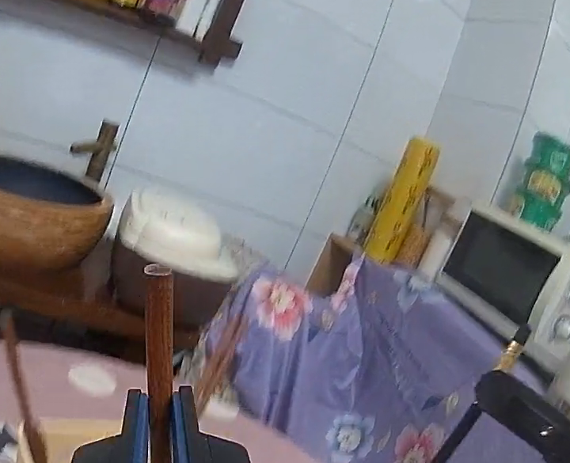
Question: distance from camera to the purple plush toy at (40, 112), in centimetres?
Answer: This photo doesn't show any purple plush toy.

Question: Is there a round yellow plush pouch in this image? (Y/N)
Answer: N.

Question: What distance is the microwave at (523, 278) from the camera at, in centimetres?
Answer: 100.1 cm.

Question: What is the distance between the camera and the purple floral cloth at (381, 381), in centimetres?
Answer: 109.8 cm.

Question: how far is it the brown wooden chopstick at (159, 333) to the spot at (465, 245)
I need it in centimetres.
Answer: 117.9 cm.

